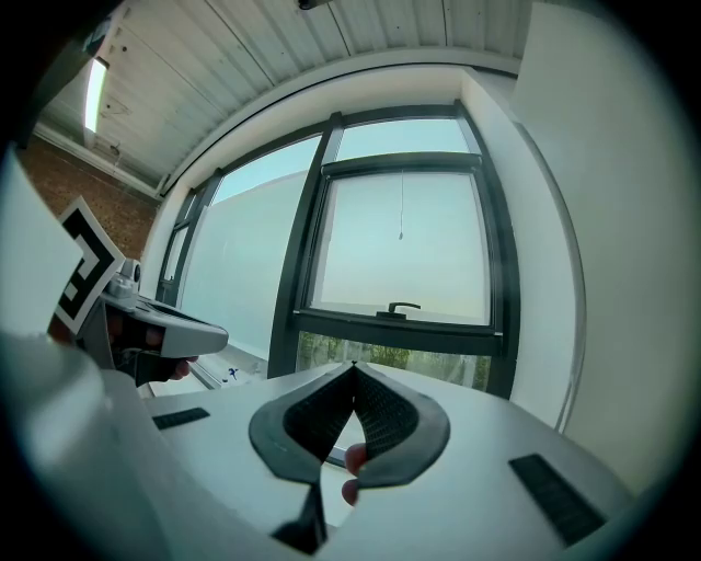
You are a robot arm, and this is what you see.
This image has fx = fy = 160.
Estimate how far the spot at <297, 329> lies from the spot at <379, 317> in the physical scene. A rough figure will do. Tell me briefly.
37 cm
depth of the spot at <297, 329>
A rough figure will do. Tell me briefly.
70 cm from the camera.
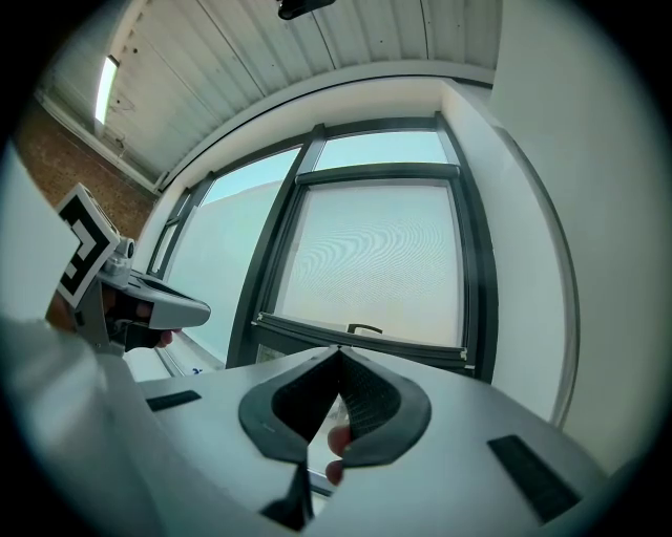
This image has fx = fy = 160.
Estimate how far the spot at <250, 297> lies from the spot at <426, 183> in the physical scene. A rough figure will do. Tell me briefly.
98 cm
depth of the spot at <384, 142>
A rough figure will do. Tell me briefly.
90 cm from the camera.
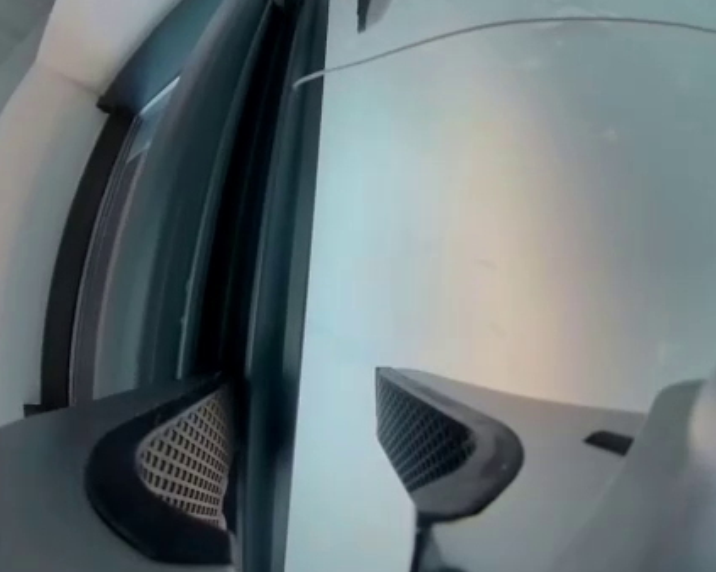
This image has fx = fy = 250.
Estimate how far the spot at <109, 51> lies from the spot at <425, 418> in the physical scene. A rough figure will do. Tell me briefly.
88 cm
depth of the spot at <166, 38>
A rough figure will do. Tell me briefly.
29 cm from the camera.
